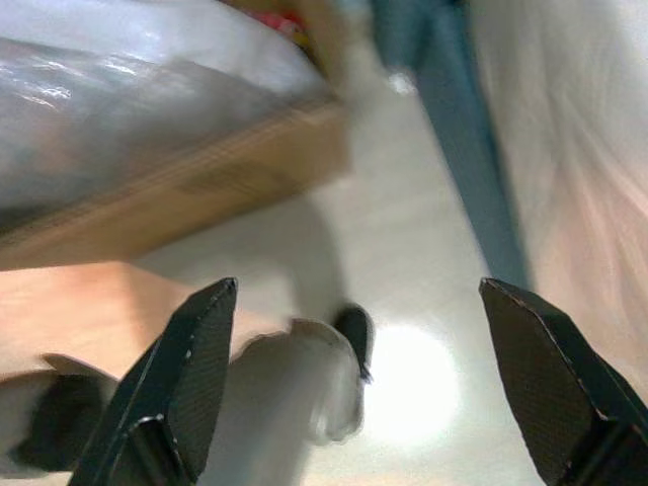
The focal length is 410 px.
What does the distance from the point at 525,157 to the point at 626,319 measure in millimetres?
146

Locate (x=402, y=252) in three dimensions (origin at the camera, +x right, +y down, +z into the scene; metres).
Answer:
(0.124, 0.023, 0.650)

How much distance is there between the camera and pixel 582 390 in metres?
0.07

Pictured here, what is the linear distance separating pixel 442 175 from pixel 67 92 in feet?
1.66

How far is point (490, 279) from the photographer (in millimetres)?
112

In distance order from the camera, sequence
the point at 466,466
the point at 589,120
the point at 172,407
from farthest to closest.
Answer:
the point at 466,466, the point at 589,120, the point at 172,407

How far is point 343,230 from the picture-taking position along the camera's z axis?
66.1 centimetres

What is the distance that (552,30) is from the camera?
283 millimetres

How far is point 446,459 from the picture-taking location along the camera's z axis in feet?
2.05

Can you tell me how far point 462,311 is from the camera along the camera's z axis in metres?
0.64

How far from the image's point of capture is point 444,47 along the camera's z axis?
0.44 metres

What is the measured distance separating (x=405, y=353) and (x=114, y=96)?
51.9 cm

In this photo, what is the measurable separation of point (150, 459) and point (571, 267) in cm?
35.1

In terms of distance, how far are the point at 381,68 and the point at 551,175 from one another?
1.274 ft

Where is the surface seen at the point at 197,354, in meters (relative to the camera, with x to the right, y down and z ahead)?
(-0.025, 0.023, 0.080)

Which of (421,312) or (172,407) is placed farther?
(421,312)

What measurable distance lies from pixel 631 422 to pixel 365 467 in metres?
0.65

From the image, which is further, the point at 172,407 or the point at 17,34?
the point at 17,34

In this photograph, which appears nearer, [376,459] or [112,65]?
[112,65]

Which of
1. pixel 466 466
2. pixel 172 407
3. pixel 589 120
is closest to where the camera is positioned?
pixel 172 407

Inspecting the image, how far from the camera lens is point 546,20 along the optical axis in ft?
0.94

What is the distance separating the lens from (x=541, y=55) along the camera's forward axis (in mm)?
296

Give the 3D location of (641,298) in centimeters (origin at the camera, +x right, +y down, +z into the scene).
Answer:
(21.1, 4.0, 27.2)
